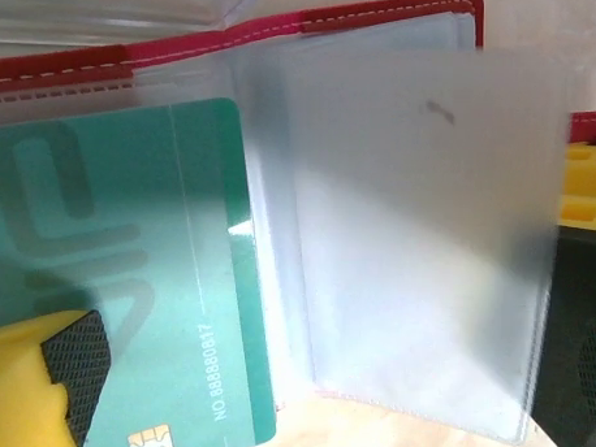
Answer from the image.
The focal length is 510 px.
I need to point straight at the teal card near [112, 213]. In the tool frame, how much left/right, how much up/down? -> left 4.2 centimeters / up 2.2 centimeters
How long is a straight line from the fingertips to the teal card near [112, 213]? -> 4.8 centimeters
